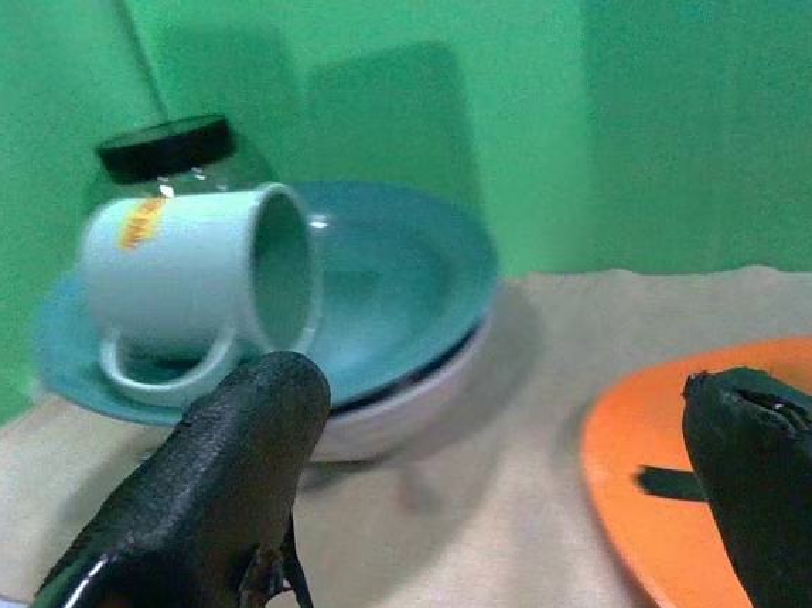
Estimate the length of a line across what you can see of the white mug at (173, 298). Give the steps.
Actual size ≈ 10.4 cm
Opposite edges: (91, 315), (319, 270)
Size in pixels = √((319 − 91)² + (315 − 270)²) = 232 px
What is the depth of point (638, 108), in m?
0.356
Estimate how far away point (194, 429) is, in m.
0.071
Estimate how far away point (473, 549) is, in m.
0.239
